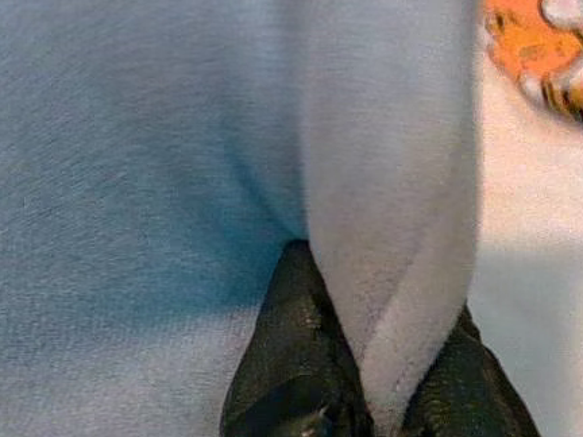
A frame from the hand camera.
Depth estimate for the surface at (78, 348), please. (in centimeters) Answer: 8.7 centimeters from the camera.
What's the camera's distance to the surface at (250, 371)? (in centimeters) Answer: Roughly 6.6 centimeters from the viewpoint.
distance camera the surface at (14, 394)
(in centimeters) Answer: Maybe 8.5 centimeters.
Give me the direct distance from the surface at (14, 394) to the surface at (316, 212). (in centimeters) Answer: approx 5.4 centimeters
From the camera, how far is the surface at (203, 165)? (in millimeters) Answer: It's roughly 86 millimeters from the lens.
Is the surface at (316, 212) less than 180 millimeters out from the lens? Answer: yes
